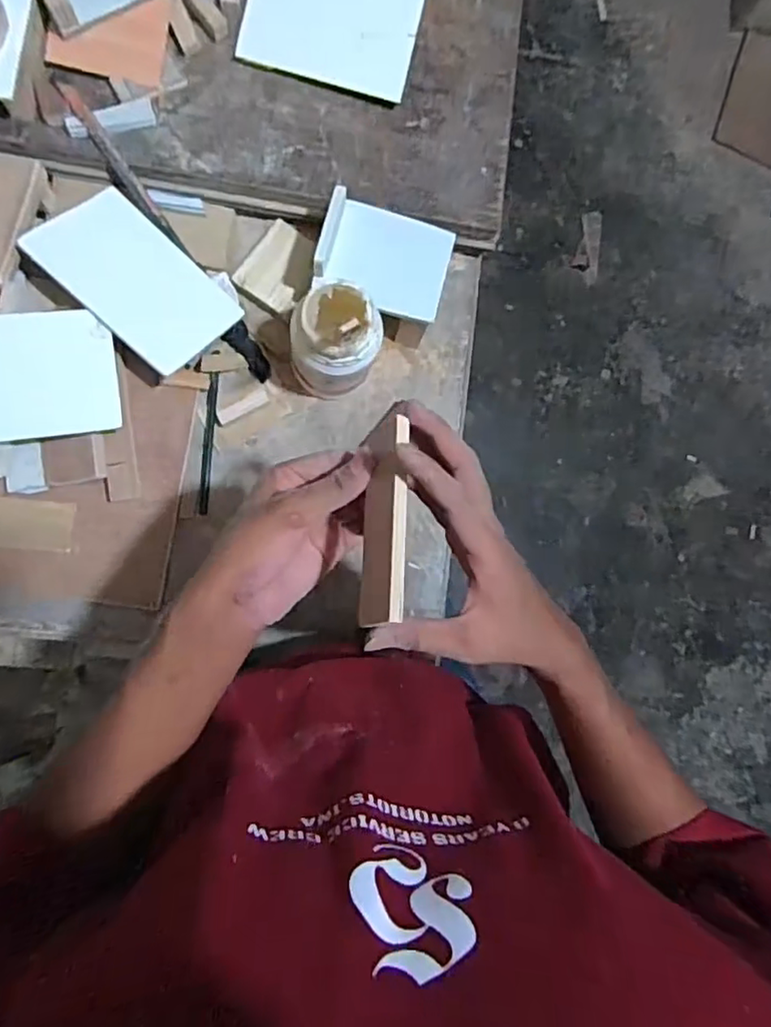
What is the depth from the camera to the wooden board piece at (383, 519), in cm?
33.4
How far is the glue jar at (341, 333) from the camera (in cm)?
54.4
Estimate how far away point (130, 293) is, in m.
0.540
